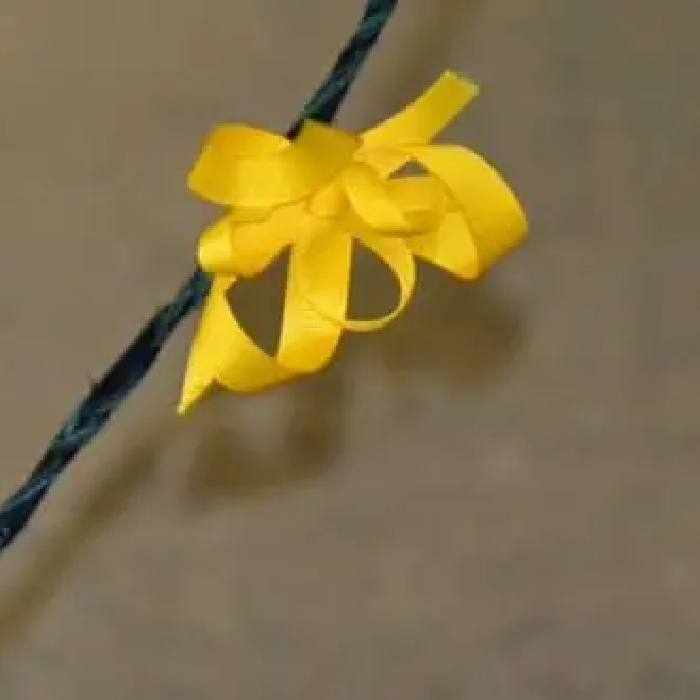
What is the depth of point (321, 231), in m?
3.20
